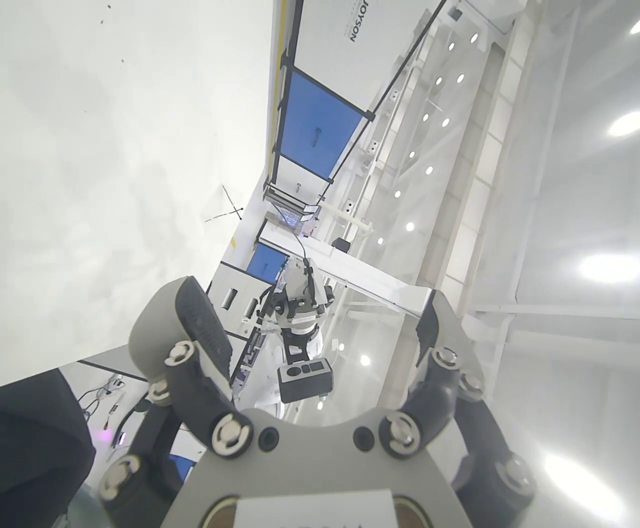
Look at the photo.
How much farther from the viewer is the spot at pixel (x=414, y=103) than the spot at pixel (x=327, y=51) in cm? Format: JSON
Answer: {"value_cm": 430}
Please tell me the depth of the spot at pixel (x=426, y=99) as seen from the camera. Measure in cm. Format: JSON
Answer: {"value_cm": 625}
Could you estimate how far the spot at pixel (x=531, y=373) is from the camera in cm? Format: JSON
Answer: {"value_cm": 318}
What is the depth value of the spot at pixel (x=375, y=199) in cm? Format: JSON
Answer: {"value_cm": 632}
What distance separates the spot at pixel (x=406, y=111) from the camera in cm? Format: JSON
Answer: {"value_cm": 620}
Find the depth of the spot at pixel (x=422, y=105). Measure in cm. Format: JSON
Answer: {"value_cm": 625}
